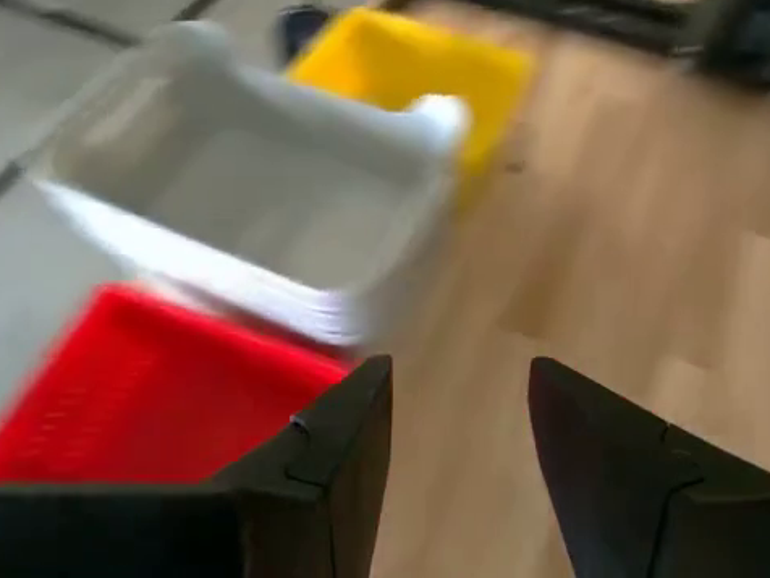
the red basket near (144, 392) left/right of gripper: Left
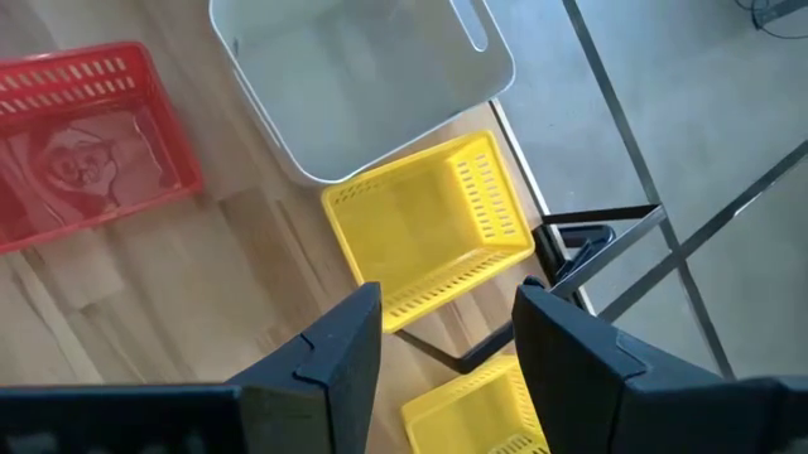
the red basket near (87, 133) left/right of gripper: Left
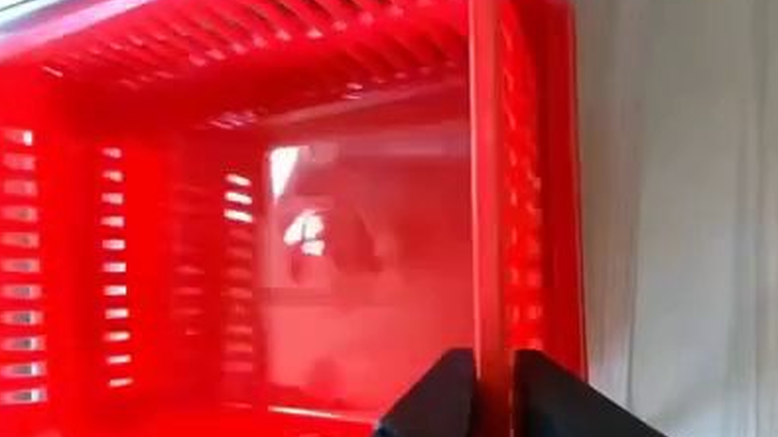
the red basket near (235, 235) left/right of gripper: Left
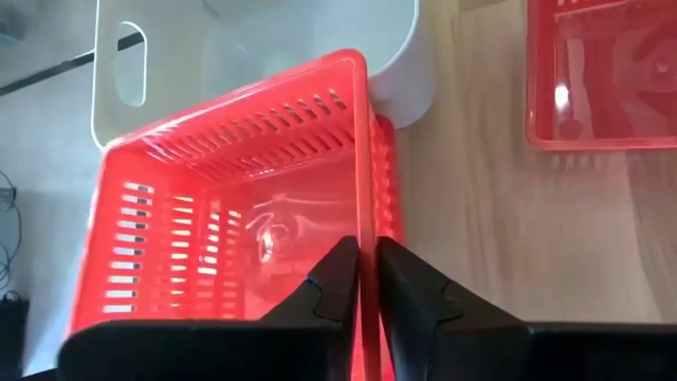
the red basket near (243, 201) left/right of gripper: Left
